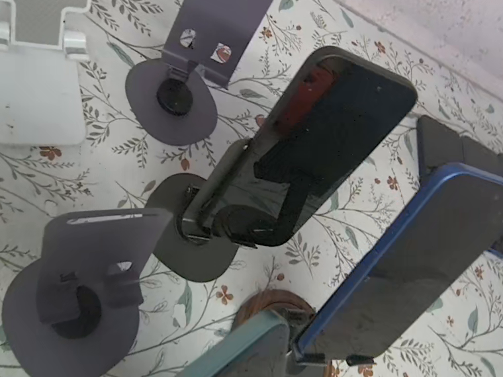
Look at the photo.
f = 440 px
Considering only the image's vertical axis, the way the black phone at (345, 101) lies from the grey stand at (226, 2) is down.
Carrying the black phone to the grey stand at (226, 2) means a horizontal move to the left in the frame.
